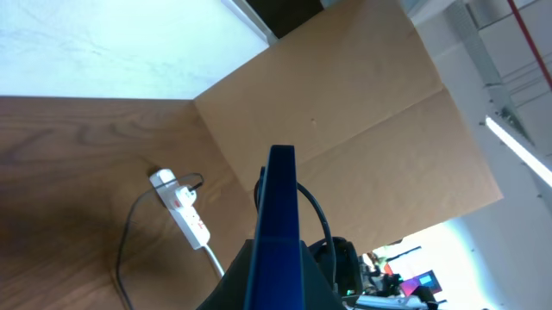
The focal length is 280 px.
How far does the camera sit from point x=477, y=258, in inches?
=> 132.5 in
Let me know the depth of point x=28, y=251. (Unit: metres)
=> 0.374 m
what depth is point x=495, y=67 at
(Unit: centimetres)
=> 269.5 cm
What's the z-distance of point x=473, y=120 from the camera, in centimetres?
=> 312.6 cm
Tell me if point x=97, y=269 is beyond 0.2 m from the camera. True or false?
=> true
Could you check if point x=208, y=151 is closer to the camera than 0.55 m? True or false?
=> false
